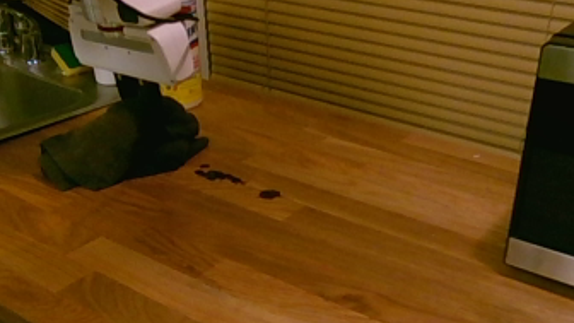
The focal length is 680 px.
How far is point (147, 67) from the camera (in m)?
0.839
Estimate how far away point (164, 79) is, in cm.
83.0
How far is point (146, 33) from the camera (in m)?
0.794
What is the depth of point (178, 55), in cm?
81.3
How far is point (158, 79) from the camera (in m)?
0.839
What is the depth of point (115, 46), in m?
0.859
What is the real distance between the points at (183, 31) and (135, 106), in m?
0.151
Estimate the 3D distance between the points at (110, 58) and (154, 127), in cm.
10.4
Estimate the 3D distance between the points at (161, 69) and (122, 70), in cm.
8.2
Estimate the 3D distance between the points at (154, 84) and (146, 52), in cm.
6.2
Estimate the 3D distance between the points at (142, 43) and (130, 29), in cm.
2.5
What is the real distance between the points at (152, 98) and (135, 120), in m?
0.054
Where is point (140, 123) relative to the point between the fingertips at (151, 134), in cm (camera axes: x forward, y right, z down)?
-1.0, -1.2, -1.3
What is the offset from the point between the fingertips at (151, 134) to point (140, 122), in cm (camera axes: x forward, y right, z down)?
-1.1, -1.2, -1.5
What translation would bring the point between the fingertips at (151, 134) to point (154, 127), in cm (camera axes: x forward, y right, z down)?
-2.4, 1.0, -0.6
